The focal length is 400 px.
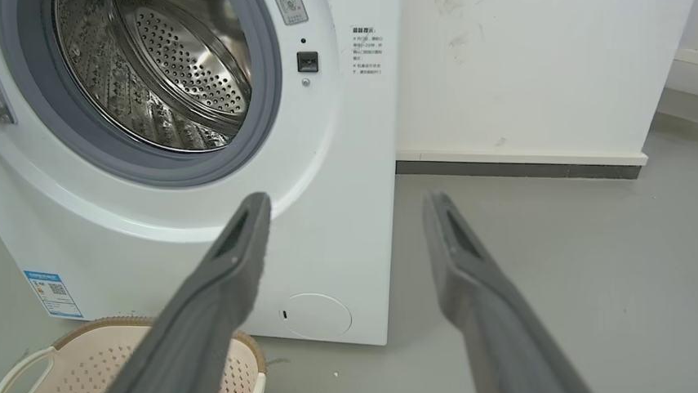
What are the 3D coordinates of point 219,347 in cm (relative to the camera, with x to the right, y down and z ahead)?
(-2.5, 2.9, 7.7)

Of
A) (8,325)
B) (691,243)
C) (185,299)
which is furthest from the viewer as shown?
(691,243)

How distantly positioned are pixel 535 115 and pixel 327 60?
30.75 inches

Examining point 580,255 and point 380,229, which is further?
point 580,255

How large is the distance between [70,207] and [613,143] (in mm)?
1197

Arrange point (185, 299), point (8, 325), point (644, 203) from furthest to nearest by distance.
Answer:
point (644, 203) → point (8, 325) → point (185, 299)

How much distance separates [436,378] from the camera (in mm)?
652

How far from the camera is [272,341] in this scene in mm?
713

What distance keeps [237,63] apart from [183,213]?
1.238 feet

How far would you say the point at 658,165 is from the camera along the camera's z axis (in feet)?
3.785

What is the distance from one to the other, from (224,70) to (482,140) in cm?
67.0

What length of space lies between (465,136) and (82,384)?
958mm

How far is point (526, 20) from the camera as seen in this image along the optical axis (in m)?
0.906

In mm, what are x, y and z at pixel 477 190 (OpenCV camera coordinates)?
(337, -15, 1081)

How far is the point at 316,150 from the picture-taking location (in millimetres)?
488

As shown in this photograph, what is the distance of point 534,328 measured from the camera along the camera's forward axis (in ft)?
0.253

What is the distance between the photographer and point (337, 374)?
2.172 ft

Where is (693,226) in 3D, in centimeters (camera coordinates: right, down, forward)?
(79.7, 7.0, 93.4)

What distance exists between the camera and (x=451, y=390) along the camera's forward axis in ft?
2.092

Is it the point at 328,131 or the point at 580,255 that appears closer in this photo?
the point at 328,131

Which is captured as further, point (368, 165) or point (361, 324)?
point (361, 324)

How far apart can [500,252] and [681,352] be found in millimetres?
340

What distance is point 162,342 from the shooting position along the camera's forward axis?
7.0cm
